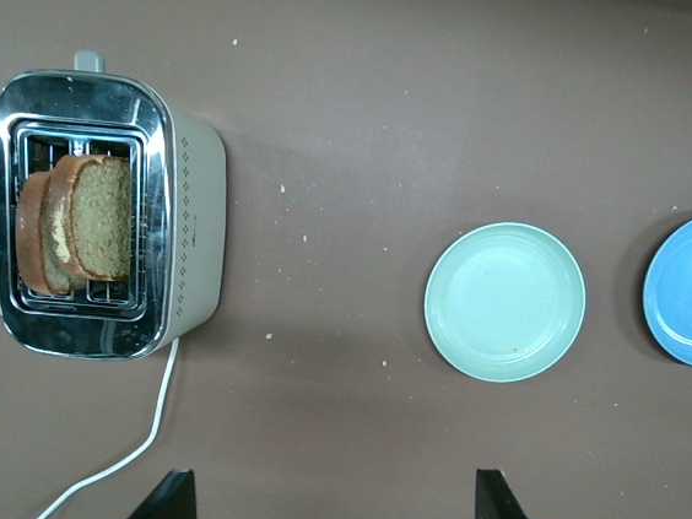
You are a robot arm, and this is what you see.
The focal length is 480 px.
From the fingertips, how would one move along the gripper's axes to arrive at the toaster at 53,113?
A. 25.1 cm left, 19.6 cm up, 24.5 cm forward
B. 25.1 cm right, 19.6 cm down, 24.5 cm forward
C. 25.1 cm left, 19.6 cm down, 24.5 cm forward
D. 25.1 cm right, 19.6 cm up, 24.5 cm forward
A

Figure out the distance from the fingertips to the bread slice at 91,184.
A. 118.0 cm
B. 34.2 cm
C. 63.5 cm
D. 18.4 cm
B

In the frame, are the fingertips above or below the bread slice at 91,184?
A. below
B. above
A

